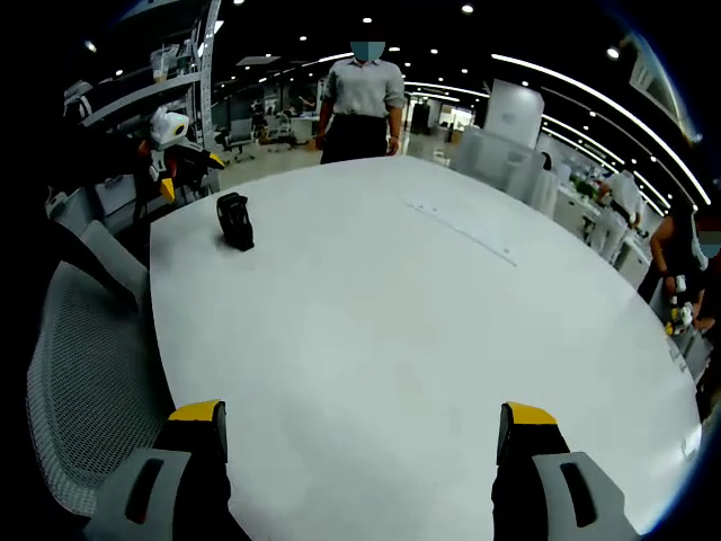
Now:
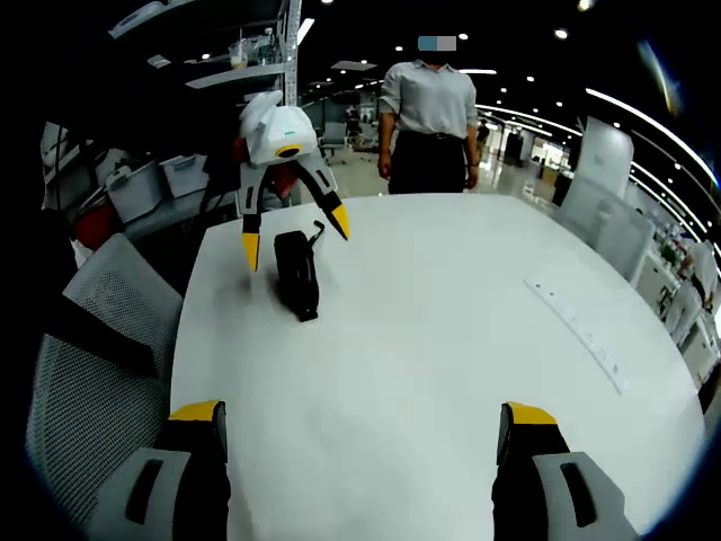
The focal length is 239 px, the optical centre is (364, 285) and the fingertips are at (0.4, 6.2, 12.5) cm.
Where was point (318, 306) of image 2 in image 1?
[253, 240]
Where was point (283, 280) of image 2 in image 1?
[226, 231]
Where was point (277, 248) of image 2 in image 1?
[223, 208]
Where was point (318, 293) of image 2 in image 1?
[252, 232]
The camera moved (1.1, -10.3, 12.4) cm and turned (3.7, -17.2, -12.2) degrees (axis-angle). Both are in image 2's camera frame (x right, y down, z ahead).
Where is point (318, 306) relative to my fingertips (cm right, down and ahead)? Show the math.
In image 1: (253, 240)
Lens distortion: too large to triangulate
Depth by eye: about 29.5 cm
Right of the camera: about -5.9 cm
Down from the camera: about 2.6 cm
Offset = (right, down, depth) - fingertips = (-5.9, 2.6, 29.5) - (0.4, 6.2, 12.5) = (-6.3, -3.6, 17.0) cm
Between the fingers? no
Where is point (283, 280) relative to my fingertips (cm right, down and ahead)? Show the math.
In image 1: (226, 231)
Lens distortion: too large to triangulate
Depth by eye: about 30.3 cm
Right of the camera: about -10.8 cm
Down from the camera: about -0.7 cm
Offset = (right, down, depth) - fingertips = (-10.8, -0.7, 30.3) - (0.4, 6.2, 12.5) = (-11.2, -6.9, 17.8) cm
Between the fingers? no
